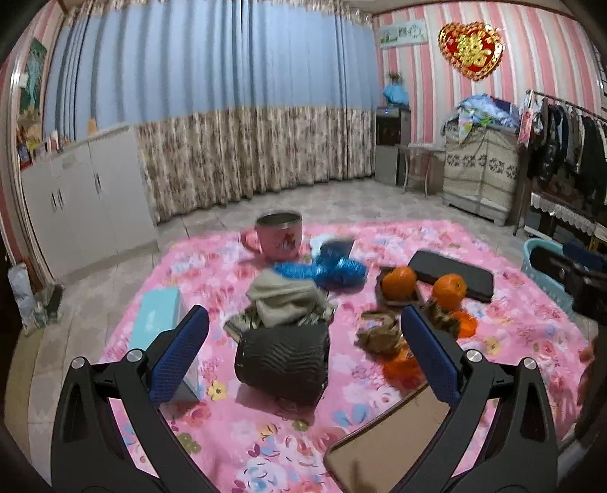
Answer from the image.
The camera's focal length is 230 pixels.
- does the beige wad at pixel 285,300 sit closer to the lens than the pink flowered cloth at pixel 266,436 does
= No.
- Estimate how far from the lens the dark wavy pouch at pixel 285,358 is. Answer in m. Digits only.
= 0.163
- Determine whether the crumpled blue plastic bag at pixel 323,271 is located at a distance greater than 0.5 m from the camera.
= No.
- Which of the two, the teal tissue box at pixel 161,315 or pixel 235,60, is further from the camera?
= pixel 235,60
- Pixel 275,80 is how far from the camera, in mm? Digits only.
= 2009
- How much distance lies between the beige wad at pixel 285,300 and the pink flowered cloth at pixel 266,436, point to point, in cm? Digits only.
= 15.3
